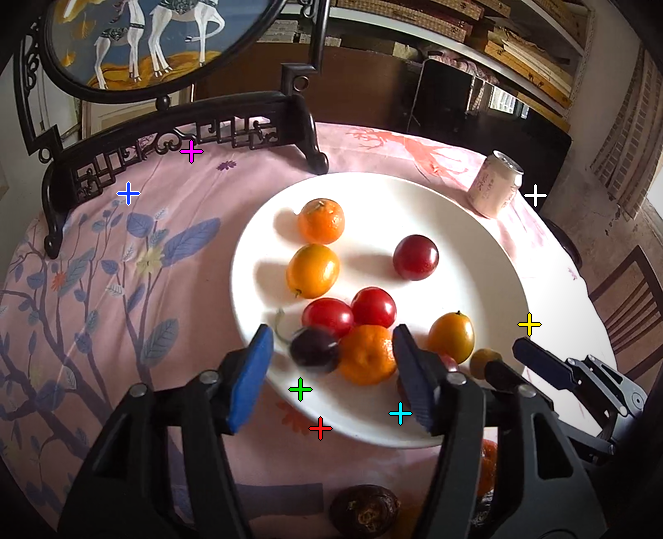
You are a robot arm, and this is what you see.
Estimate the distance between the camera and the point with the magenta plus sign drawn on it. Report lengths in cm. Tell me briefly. Depth: 31 centimeters.
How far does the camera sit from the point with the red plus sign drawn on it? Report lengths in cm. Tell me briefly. It's roughly 13 centimeters from the lens.
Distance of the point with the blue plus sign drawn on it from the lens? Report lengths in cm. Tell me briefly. It's about 23 centimeters away.
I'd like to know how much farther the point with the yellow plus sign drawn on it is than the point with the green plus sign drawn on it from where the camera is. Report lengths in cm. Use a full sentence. The point with the yellow plus sign drawn on it sits 4 centimeters further back.
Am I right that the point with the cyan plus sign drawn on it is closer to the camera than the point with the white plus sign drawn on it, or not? yes
